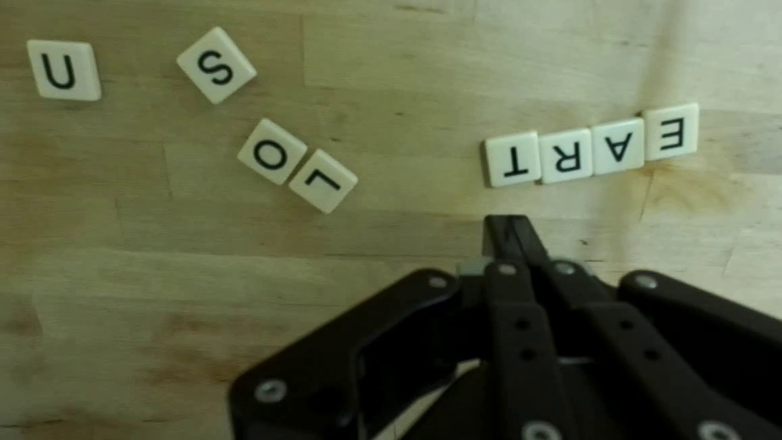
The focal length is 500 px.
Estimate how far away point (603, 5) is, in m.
0.16
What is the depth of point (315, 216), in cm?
19.2
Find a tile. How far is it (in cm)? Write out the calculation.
Location: (213, 63)
Opposite edges: (195, 83), (238, 48)
Span in the image = √((238 − 195)² + (83 − 48)²) = 55 px
Real span ≈ 1.9 cm
Depth = focal length × real span ÷ span in the image = 500 × 1.9 ÷ 55 = 17.3 cm
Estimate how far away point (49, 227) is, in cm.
19.1
